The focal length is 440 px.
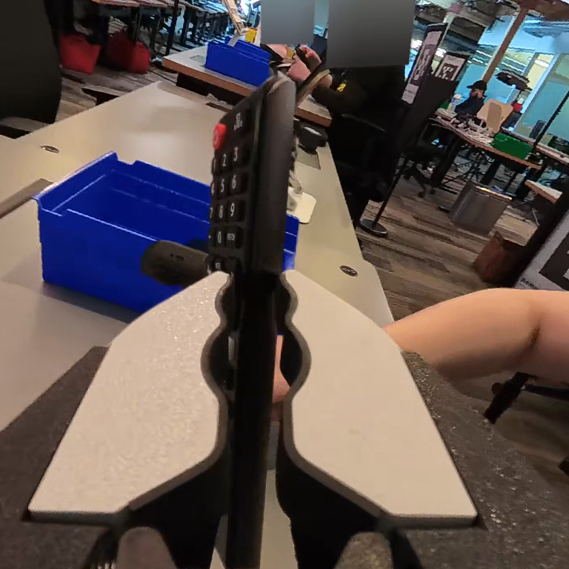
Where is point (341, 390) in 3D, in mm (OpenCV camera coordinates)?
(11, 21, 85)

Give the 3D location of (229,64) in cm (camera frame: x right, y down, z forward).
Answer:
(-24.5, -96.4, 195.1)

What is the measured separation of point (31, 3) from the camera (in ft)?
4.353

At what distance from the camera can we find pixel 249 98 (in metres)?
0.137

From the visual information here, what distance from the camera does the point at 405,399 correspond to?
0.275 ft

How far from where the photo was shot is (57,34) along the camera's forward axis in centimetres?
383.8

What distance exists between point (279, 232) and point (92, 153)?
0.924 m

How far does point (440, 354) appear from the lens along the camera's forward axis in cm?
44.3

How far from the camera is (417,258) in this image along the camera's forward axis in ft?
10.482

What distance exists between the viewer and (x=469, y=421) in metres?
0.081

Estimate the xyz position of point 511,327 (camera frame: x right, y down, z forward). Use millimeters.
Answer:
(229, 44, 455)

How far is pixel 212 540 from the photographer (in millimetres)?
286

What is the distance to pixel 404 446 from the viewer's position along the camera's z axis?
7.4 centimetres

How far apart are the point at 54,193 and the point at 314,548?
421 millimetres
